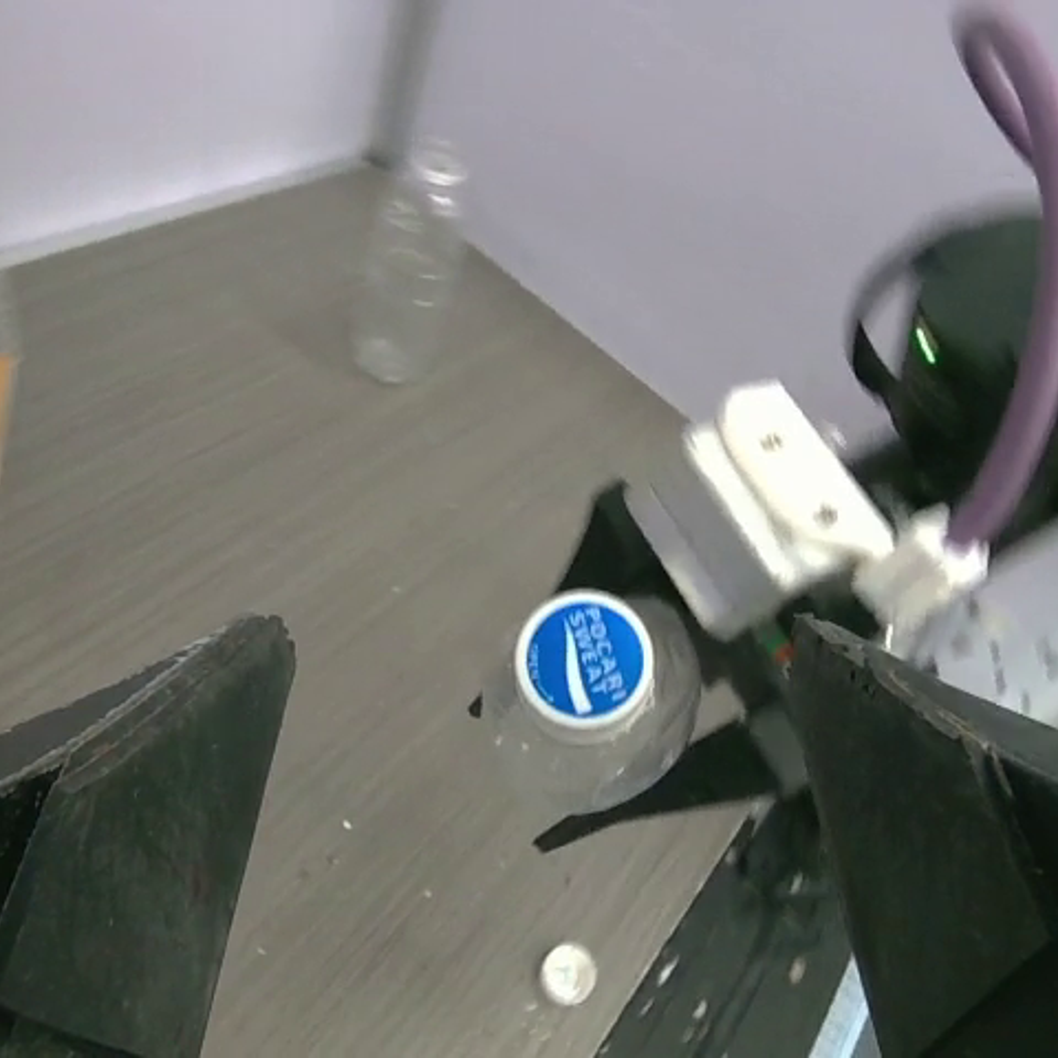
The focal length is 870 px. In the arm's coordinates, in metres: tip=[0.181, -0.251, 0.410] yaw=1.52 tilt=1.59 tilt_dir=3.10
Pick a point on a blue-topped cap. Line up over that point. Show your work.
Blue-topped cap: at (583, 660)
Going straight down, the gripper lands at: (277, 1052)
Offset right in the image ≈ 0.018 m
Offset up in the image ≈ 0.014 m
Image right, in the arm's axes = (cos(yaw), sin(yaw)) = (cos(1.52), sin(1.52)) = (0.051, 0.999)
Image up, in the arm's axes = (-sin(yaw), cos(yaw)) = (-0.999, 0.051)
Move = offset right * image right + offset up * image up = 0.018 * (0.051, 0.999) + 0.014 * (-0.999, 0.051) = (-0.013, 0.019) m
Target = tip + move = (0.181, -0.251) + (-0.013, 0.019) = (0.168, -0.232) m
Distance to move = sqrt((-0.013)^2 + 0.019^2) = 0.023 m
Already lined up (within 0.02 m)? 0.023 >= 0.02, so no
